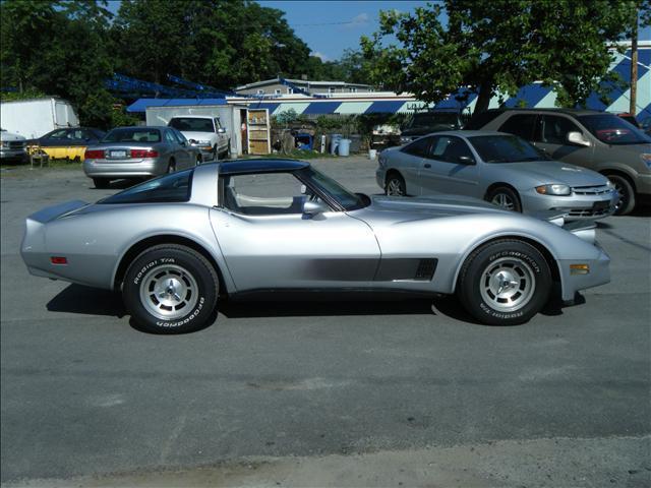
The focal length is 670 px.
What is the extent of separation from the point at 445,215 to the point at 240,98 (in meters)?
33.4

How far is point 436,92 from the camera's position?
794 inches

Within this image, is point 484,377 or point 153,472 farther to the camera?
point 484,377

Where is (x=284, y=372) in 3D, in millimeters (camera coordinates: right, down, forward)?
(-279, 870, 4520)

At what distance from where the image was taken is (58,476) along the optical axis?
3.25 meters

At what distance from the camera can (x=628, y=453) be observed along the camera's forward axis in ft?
11.3

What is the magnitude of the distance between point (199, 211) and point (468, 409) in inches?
101

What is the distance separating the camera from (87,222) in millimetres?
5297

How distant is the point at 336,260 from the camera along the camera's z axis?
5180 millimetres

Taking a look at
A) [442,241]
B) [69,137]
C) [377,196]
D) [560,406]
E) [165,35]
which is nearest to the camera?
[560,406]

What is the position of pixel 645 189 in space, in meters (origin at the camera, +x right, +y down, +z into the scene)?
(5.09, -0.87, 10.63)

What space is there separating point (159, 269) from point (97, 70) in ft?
106

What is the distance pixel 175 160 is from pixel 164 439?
13.1 m

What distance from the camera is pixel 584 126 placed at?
11.5m

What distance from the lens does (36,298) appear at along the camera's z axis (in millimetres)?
6270

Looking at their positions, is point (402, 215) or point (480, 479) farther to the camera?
point (402, 215)

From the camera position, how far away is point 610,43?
22297 millimetres

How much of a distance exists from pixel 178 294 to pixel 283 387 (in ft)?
4.70

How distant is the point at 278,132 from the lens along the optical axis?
31281 mm

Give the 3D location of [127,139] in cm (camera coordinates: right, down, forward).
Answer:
(-463, -244, 1563)

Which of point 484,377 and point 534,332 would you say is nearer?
point 484,377

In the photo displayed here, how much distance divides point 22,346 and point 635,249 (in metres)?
7.07

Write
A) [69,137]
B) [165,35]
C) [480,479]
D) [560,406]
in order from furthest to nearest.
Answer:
[165,35], [69,137], [560,406], [480,479]
